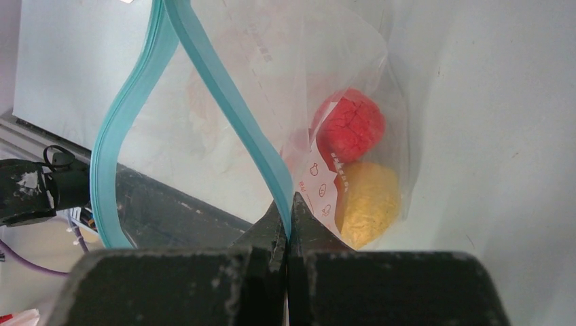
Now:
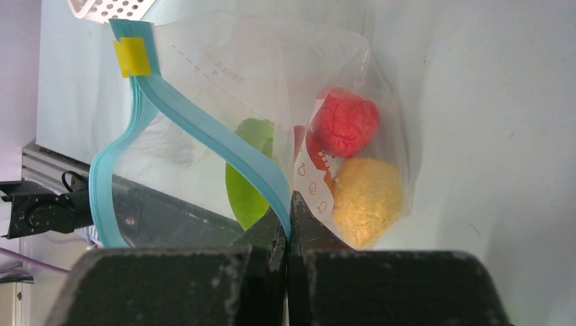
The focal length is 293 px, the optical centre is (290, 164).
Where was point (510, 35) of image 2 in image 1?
[523, 54]
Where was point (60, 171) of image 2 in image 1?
[40, 147]
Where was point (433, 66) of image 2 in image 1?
[444, 76]
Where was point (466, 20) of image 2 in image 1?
[482, 34]
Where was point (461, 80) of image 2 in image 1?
[471, 93]
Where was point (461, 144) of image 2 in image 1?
[464, 155]
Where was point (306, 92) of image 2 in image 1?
[313, 89]
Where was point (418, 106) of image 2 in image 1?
[426, 114]
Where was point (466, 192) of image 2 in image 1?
[464, 202]
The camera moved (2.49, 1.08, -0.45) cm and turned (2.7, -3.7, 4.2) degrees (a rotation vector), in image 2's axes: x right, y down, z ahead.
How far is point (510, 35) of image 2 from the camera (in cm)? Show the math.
In image 1: (523, 54)
Lens distortion: small
Without the rotation = (523, 54) rotated by (-2.7, 3.7, -4.2) degrees = (542, 46)
Disparity in x = 542 - 510 = 32 px
Pixels from centre = 542 - 290 = 252 px
Depth = (focal length * move right - pixels from centre * move ahead) / disparity = (293 * 2.49 - 252 * (-0.45)) / 32 = (729.57 - (-113.4)) / 32 = 842.97 / 32 = 26.3 cm
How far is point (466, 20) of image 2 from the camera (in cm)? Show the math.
In image 1: (482, 34)
Lens distortion: small
Without the rotation = (482, 34) rotated by (-2.7, 3.7, -4.2) degrees = (496, 30)
Disparity in x = 496 - 466 = 30 px
Pixels from centre = 496 - 290 = 206 px
Depth = (focal length * move right - pixels from centre * move ahead) / disparity = (293 * 2.49 - 206 * (-0.45)) / 30 = (729.57 - (-92.7)) / 30 = 822.27 / 30 = 27.4 cm
